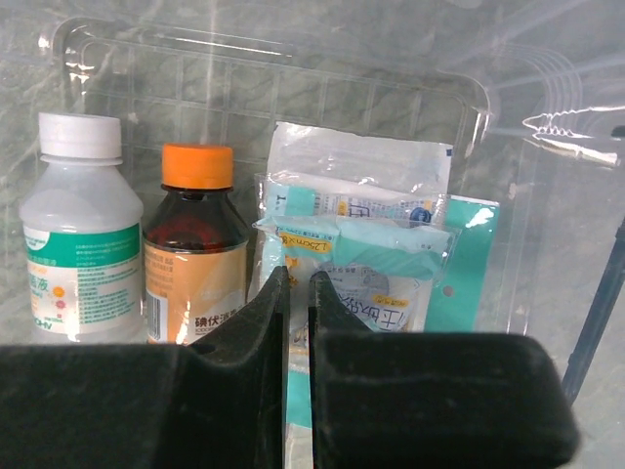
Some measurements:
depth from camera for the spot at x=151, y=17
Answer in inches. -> 6.6in.
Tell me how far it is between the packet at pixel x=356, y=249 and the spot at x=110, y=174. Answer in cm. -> 10.6cm.
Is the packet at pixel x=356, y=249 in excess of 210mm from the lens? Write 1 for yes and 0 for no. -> 0
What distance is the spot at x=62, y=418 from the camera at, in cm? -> 2.9cm.
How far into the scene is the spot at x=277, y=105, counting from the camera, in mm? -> 179mm.
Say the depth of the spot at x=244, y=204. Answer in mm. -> 191mm.
